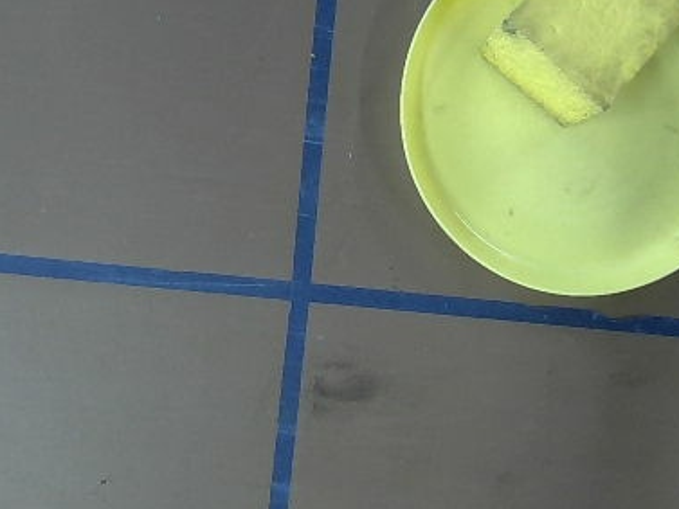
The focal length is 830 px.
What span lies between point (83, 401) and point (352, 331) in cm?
14.4

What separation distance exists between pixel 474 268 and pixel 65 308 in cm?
21.2

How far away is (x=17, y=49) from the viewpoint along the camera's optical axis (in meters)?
0.425

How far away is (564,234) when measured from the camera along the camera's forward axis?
43.0 cm

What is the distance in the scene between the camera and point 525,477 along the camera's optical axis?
1.425 ft

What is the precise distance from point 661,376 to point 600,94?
15.9 cm

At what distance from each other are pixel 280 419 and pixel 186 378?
0.175 feet

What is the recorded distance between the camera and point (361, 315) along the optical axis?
0.431 meters

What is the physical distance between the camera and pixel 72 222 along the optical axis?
427mm

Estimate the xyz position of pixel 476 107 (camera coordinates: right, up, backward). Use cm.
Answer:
(6.9, 7.5, -42.9)

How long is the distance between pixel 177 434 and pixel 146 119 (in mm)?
163

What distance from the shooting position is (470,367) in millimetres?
433

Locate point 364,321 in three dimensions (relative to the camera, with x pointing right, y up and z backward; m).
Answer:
(0.013, -0.035, -0.431)

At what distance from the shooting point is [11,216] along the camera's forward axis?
426 millimetres

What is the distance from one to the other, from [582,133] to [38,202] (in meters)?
0.279

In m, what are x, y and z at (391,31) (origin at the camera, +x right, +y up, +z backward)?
(0.026, 0.113, -0.431)

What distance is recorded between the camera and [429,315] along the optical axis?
1.418 feet

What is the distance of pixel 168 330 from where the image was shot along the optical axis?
42.8 cm
